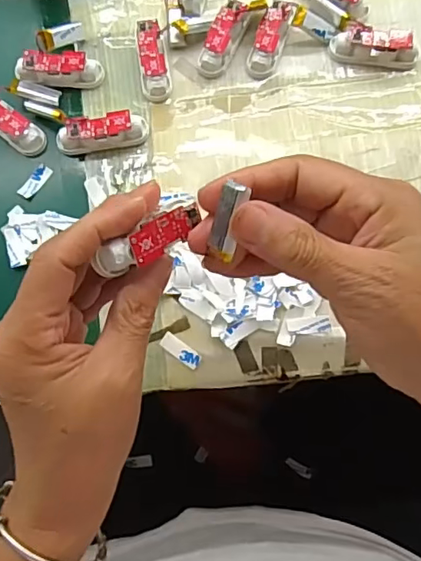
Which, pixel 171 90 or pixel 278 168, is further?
pixel 171 90

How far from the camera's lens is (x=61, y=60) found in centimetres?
35.6

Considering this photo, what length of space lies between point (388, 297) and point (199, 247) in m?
0.08

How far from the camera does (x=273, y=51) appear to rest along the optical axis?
0.36m

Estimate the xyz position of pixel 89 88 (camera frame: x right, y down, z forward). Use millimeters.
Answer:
(-88, -139, 374)

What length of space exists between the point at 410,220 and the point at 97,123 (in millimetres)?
221

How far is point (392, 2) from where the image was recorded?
15.50 inches

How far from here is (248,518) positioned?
1.406 ft

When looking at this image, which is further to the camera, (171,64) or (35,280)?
(171,64)

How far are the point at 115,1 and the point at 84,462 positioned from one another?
12.94 inches

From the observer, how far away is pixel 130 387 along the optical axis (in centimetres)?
23.0

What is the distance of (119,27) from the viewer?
1.259 feet

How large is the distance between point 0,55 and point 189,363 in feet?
0.87

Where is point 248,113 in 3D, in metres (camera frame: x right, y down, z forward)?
(0.027, -0.119, 0.374)

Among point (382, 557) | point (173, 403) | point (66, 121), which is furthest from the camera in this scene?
point (173, 403)

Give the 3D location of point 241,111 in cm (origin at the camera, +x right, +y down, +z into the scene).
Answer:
(2.2, -12.1, 37.6)

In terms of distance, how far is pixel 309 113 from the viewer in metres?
0.38

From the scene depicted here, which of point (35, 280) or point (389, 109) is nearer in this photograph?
point (35, 280)

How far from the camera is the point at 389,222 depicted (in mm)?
218

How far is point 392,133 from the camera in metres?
0.37

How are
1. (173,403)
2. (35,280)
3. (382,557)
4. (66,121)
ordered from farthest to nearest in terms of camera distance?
1. (173,403)
2. (382,557)
3. (66,121)
4. (35,280)

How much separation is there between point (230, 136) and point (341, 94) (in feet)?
0.28

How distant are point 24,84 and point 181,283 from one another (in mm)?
180
